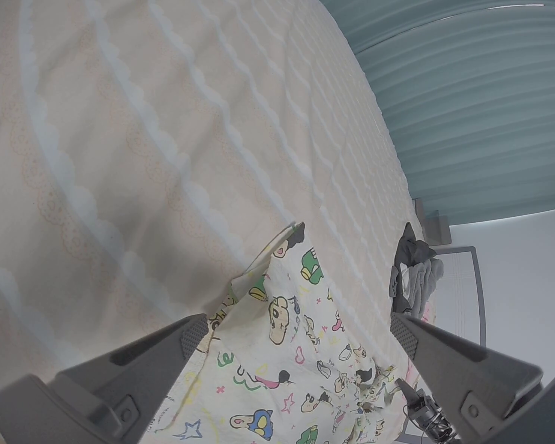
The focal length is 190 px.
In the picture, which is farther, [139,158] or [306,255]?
[306,255]

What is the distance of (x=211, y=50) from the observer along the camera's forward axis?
0.185 metres

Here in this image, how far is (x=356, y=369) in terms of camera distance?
30.3 cm

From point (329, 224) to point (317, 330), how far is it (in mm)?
163

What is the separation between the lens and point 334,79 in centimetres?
46.2

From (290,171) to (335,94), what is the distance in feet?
1.130

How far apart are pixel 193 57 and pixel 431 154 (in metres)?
1.609

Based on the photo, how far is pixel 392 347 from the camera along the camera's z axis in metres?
0.495

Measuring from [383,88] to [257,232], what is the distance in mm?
1382

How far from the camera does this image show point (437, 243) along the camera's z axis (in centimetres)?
139.1

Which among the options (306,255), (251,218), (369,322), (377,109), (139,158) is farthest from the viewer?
(377,109)

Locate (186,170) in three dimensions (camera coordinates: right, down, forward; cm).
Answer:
(-7.8, -4.3, 15.7)

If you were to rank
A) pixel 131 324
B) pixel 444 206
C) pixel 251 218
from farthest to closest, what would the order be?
pixel 444 206
pixel 251 218
pixel 131 324

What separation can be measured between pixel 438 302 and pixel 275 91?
1.604 m

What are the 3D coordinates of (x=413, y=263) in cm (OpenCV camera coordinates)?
(49.7, 15.5, 60.3)

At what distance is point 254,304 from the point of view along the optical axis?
145 mm

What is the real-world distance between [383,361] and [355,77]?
1.048m

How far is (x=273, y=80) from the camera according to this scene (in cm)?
26.0

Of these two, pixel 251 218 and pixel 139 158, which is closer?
pixel 139 158

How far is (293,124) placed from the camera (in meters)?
0.278

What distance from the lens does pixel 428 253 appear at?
639mm

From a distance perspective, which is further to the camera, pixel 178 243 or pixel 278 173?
pixel 278 173

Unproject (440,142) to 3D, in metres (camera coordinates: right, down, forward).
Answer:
(1.148, -0.577, 1.044)
